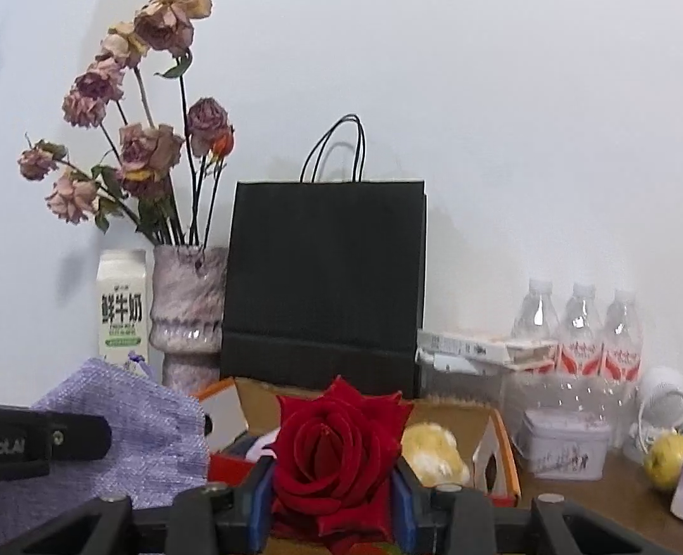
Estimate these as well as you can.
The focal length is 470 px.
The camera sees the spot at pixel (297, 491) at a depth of 4.5 inches.
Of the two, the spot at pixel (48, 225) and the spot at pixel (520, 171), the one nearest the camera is the spot at pixel (520, 171).
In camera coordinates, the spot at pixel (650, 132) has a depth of 22.3 inches.
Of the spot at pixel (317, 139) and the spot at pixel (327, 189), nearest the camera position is the spot at pixel (327, 189).
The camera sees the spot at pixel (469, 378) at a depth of 21.0 inches.
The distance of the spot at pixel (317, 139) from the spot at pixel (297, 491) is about 25.2 inches.
